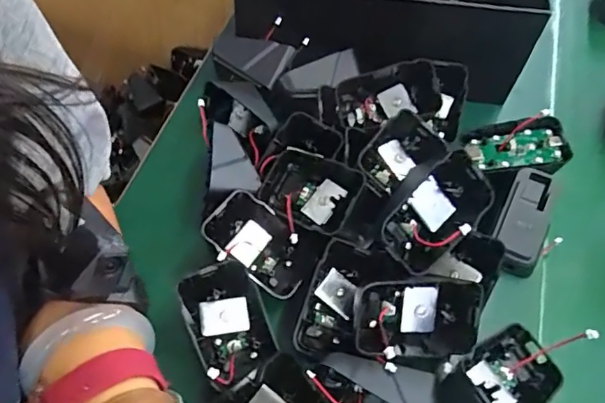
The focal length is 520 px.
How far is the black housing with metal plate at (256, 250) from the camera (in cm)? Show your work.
Edges: (210, 213), (310, 272)
Actual size ≈ 7.4 cm
Size in the image = sqrt((310 - 210)^2 + (272 - 213)^2) = 116 px
Depth = focal length * actual size / size in the image = 520 * 7.4 / 116 = 33.2 cm
